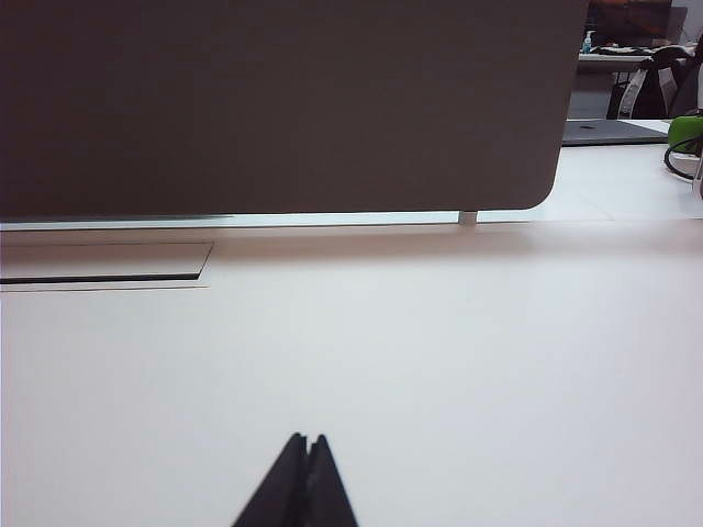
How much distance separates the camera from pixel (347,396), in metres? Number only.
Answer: 0.351
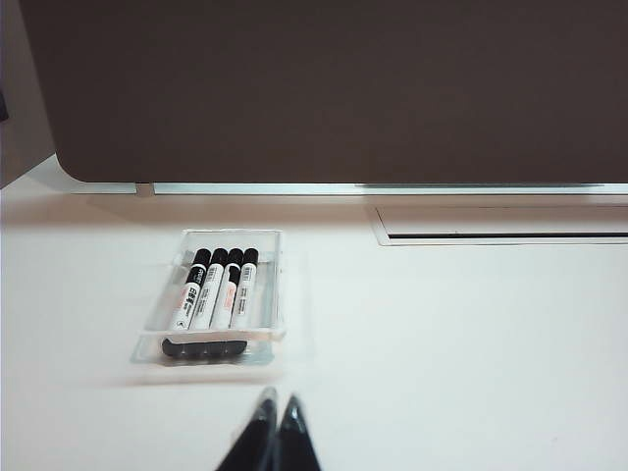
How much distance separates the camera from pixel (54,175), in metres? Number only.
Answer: 0.685
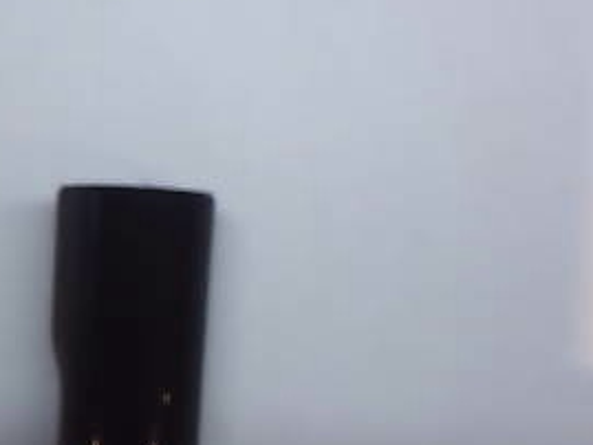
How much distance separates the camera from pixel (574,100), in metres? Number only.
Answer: 0.117
